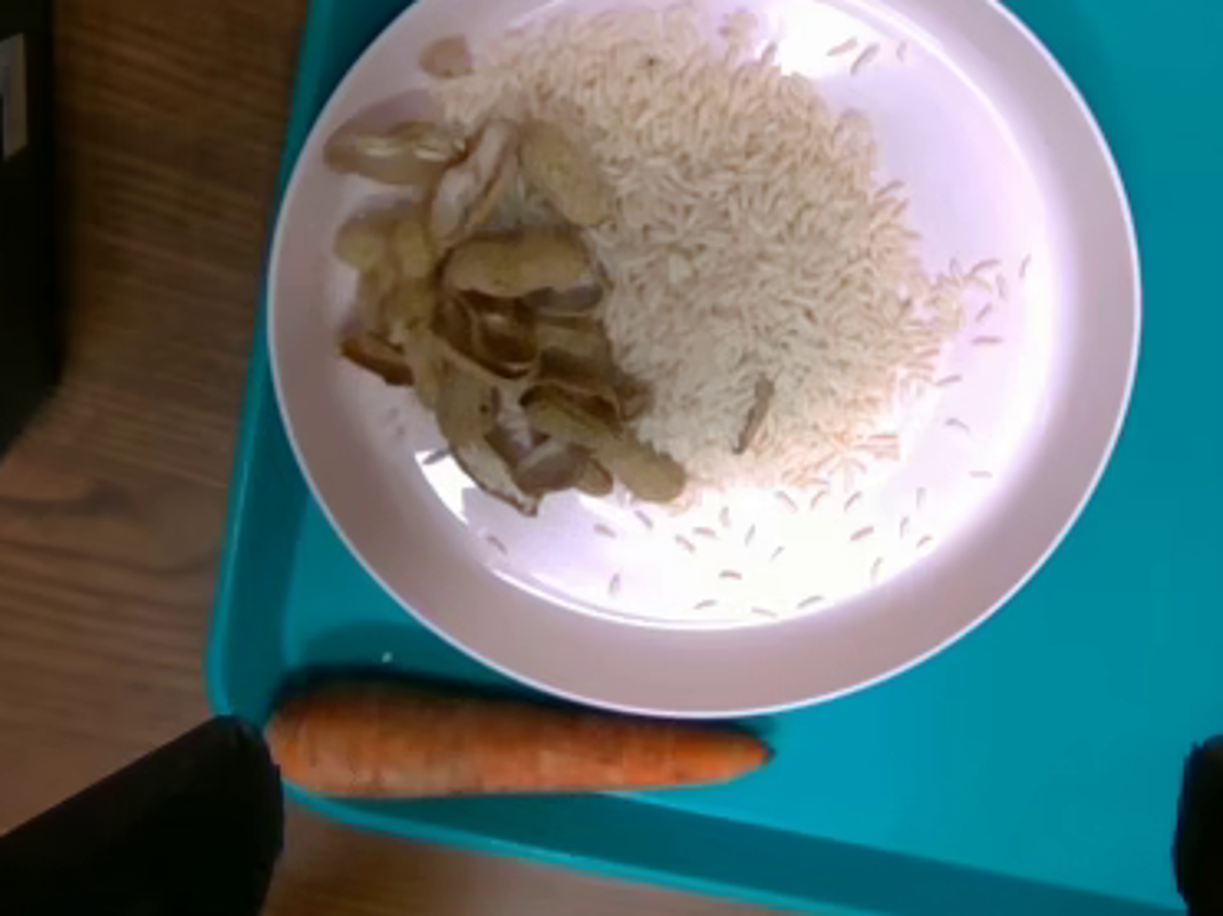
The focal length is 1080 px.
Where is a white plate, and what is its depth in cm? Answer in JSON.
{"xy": [746, 607], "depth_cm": 27.4}
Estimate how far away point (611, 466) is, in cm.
24.1
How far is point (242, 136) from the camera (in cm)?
23.0
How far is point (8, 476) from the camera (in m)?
0.259
